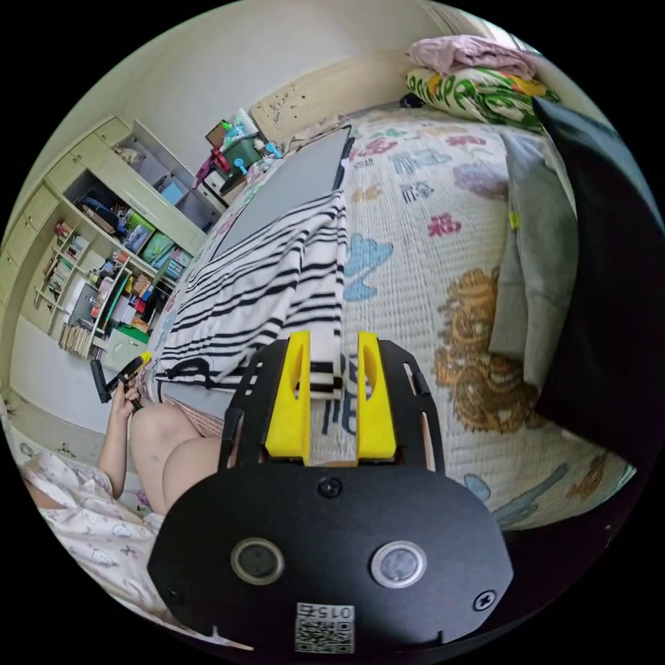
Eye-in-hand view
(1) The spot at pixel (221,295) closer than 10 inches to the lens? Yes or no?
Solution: no
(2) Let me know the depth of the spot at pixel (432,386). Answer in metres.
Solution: 0.211
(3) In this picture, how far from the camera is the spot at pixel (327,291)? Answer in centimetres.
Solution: 31.8
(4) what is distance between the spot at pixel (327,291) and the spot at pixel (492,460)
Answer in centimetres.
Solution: 33.0
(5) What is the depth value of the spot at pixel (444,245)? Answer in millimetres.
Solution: 268
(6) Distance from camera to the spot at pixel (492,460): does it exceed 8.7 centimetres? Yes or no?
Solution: yes
